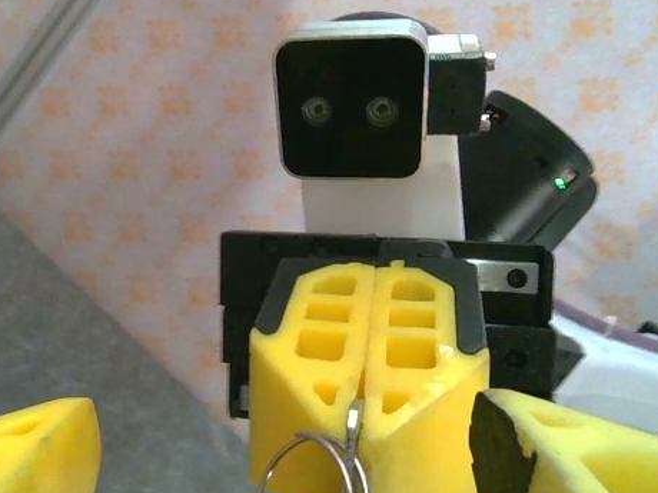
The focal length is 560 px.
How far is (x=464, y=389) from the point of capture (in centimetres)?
11.0

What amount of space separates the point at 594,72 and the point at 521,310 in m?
0.664

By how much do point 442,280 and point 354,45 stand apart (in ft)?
0.215

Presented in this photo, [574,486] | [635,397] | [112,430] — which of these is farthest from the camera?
[112,430]

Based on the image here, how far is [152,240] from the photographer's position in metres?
0.815

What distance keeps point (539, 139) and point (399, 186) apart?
85mm

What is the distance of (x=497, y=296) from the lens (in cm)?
17.5

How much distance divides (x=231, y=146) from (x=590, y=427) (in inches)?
29.28

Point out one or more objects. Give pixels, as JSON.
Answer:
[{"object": "thin silver wire keyring", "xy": [308, 439]}]

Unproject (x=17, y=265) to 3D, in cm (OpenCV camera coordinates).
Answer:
(-40.6, 2.5, 70.3)

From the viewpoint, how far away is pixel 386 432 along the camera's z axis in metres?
0.098

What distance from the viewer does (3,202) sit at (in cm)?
82.9

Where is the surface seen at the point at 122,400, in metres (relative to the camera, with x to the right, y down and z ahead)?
(-0.246, 0.183, 0.660)

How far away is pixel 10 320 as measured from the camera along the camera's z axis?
61.8 centimetres

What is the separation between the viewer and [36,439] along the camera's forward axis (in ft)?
0.241

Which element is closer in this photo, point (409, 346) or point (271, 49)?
point (409, 346)

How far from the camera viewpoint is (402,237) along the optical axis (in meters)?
0.186

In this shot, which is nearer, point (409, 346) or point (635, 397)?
point (409, 346)
